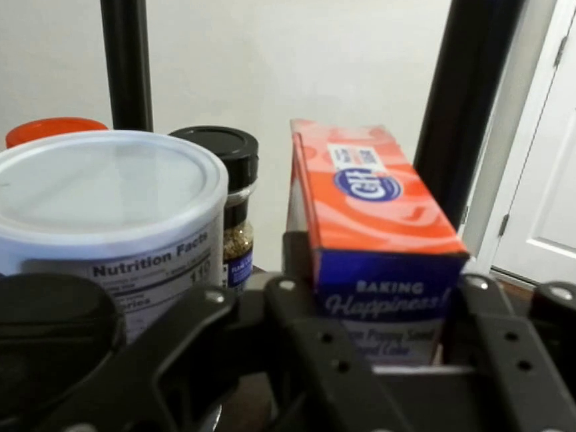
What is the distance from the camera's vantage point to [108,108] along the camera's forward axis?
1.675 feet

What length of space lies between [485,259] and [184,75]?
208.0 cm

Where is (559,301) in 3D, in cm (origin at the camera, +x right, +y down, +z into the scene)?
(6.5, 2.1, 12.1)

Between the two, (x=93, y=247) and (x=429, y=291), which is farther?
(x=93, y=247)

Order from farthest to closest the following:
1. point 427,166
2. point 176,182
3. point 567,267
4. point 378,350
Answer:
point 567,267, point 427,166, point 176,182, point 378,350

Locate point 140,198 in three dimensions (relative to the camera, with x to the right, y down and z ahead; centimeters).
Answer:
(-5.7, -0.7, 18.5)

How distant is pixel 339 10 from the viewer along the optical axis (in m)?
0.82

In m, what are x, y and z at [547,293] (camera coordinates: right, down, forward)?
(0.064, 0.019, 0.124)

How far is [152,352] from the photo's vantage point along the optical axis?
0.10 metres

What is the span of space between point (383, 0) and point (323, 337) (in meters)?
0.94

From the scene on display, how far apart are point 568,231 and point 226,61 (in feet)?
6.36

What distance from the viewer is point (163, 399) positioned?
3.51 inches

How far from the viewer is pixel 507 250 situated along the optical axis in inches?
89.86

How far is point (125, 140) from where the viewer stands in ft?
0.76

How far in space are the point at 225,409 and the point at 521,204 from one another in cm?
216.7

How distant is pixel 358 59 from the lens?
3.077 feet

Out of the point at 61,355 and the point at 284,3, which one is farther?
the point at 284,3

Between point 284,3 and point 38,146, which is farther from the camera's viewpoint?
point 284,3

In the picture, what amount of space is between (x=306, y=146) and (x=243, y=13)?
54.2cm

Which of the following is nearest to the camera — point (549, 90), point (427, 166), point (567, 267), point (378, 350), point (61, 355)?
point (61, 355)

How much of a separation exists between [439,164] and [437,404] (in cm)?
15.6

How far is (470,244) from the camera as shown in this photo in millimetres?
2363

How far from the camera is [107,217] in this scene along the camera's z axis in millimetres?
170
